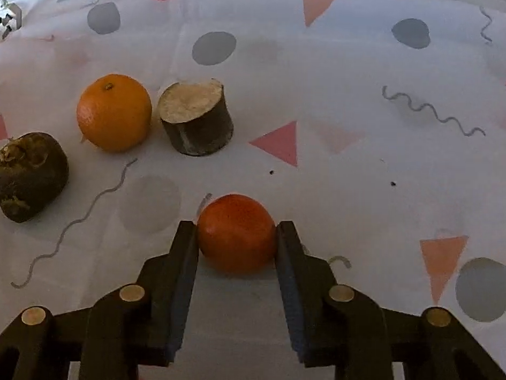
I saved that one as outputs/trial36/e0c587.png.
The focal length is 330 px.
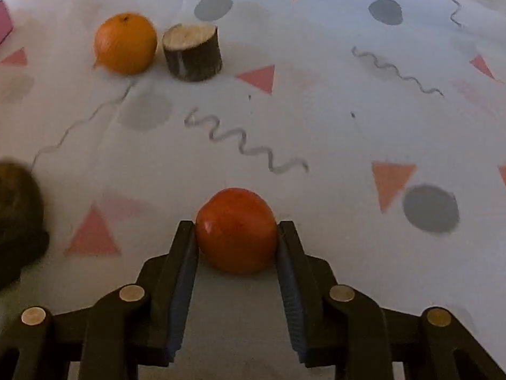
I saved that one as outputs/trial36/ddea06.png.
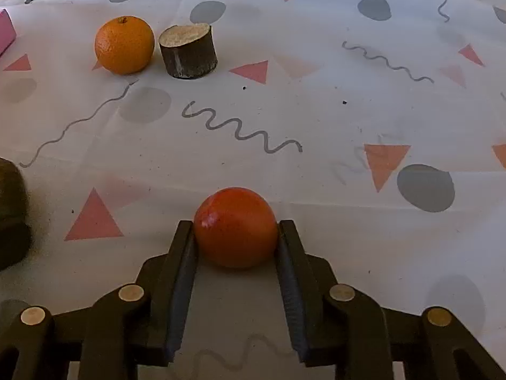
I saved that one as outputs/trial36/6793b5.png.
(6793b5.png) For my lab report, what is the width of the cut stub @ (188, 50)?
It measures about 3.2 centimeters.
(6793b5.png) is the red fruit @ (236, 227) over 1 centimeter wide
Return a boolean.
true
